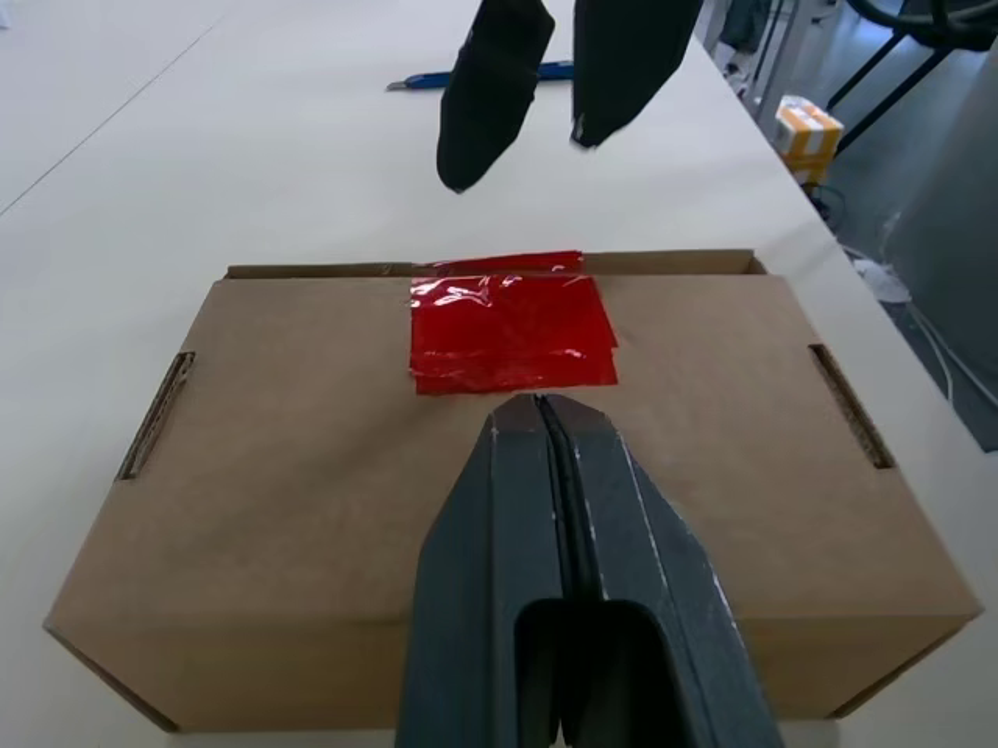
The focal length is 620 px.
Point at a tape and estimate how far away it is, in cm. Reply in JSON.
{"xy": [512, 332], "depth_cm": 13.3}
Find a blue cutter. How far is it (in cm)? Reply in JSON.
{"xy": [418, 81], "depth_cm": 38.6}
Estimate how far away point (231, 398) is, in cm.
12.2
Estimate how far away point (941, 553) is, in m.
0.097
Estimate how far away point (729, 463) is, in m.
0.108
